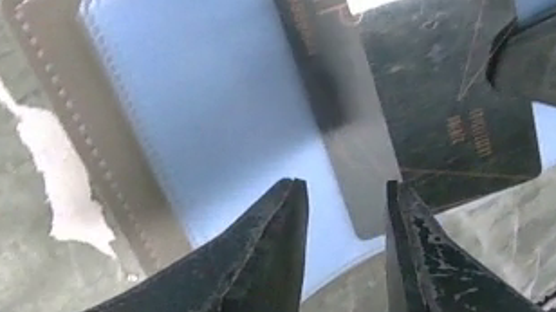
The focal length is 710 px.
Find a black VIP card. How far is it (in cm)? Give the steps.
Location: (407, 18)
Edges: (307, 91), (508, 23)
Size in pixels = sqrt((508 - 307)**2 + (91 - 23)**2) = 212 px
Real size ~ 5.2 cm
Distance = focal length * real size / size in pixels = 710 * 5.2 / 212 = 17.4 cm
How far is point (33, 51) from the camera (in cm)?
14.1
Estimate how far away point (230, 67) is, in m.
0.16
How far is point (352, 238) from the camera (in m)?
0.19
